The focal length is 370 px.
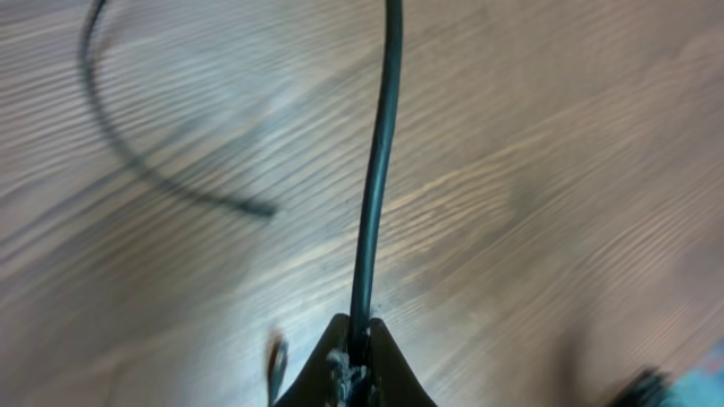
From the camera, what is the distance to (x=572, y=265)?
405mm

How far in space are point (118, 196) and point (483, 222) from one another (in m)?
0.299

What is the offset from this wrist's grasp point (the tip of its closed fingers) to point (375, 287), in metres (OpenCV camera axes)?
(0.011, 0.038, 0.221)

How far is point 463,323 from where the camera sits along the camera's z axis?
0.357 m

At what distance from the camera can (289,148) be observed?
276 millimetres

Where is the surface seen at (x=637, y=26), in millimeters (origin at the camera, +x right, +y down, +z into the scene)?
(301, -196, 399)

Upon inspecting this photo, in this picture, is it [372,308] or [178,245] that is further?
[372,308]

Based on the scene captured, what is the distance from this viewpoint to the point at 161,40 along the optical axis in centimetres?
23.7

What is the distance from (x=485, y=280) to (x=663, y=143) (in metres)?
0.296

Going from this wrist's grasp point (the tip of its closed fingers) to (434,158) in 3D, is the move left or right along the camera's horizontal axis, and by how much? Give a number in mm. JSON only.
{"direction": "right", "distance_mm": 64}

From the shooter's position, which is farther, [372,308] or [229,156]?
[372,308]

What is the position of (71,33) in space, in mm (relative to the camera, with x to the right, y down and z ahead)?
(-176, -104, 220)

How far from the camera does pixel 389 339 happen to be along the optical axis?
78mm

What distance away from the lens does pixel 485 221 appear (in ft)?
1.157

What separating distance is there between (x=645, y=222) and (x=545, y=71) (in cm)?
24.1

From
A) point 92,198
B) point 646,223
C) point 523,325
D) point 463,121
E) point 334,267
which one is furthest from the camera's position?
point 646,223

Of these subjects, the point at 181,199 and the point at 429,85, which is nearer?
the point at 181,199

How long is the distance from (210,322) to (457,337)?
22.5cm

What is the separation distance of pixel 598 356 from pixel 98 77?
565 millimetres

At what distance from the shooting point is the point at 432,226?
33.1 cm

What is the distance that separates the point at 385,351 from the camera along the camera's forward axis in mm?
73

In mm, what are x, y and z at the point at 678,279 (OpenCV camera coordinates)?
(419, 100, 484)

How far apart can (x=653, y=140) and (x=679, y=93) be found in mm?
70

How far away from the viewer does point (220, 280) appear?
0.268 meters

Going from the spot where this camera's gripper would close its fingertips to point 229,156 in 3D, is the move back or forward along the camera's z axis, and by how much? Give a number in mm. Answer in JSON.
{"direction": "forward", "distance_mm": 166}

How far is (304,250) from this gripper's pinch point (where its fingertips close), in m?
0.200

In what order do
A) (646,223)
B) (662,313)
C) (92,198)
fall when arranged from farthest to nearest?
(662,313), (646,223), (92,198)
